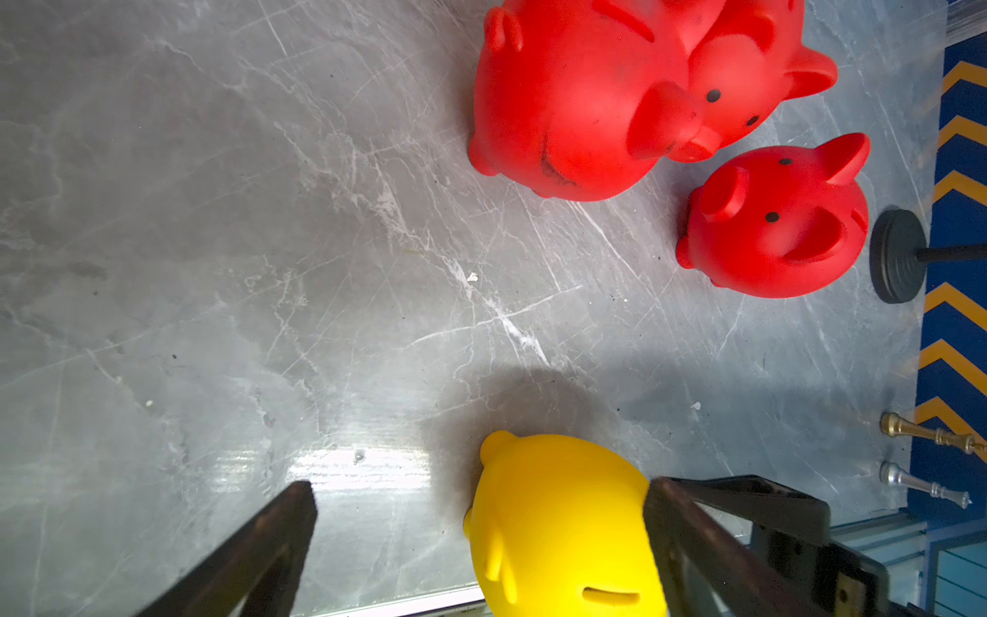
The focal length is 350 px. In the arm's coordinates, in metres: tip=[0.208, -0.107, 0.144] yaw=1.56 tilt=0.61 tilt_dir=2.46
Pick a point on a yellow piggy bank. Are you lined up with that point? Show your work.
Yellow piggy bank: pixel (560, 524)
Where the gripper would land if lowered straight down: (398, 389)
Gap right in the image ≈ 0.061 m
Gap up in the image ≈ -0.047 m
Image right, in the arm's axes = (cos(yaw), sin(yaw)) = (cos(1.56), sin(1.56)) = (0.011, 1.000)
Image up, in the arm's axes = (-sin(yaw), cos(yaw)) = (-1.000, 0.011)
Move = gap right · image right + gap up · image up = 0.061 · (0.011, 1.000) + (-0.047) · (-1.000, 0.011) = (0.048, 0.060) m
Target = tip + move = (0.208, -0.107) + (0.048, 0.060) = (0.256, -0.047) m
Distance to move = √(0.048² + 0.060²) = 0.077 m
Lined up (within 0.02 m)? 0.077 ≥ 0.02, so no
